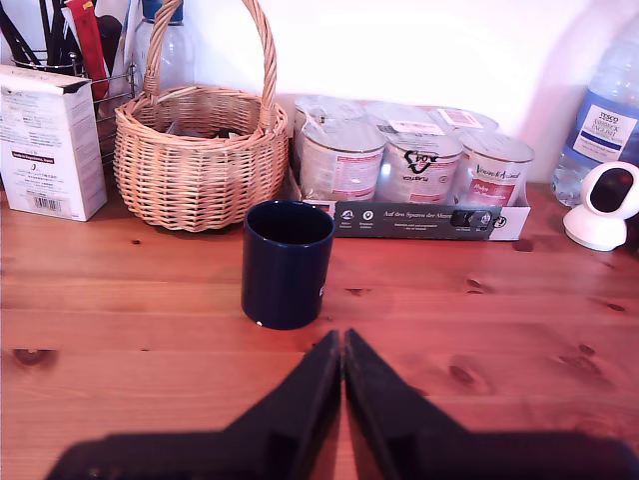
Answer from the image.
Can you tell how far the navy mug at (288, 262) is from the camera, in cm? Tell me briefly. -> About 38.2 centimetres.
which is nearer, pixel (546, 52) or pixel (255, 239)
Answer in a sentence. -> That would be pixel (255, 239).
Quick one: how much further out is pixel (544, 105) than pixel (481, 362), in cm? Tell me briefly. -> Roughly 30.7 centimetres.
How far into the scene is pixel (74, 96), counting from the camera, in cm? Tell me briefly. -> Maybe 45.9 centimetres.
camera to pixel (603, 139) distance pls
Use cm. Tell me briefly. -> Looks like 66.4 centimetres.
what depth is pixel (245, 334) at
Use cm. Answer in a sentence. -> Pixel (245, 334) sits about 41.5 centimetres away.
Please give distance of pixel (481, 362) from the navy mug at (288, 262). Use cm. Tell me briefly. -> Looks like 20.6 centimetres.
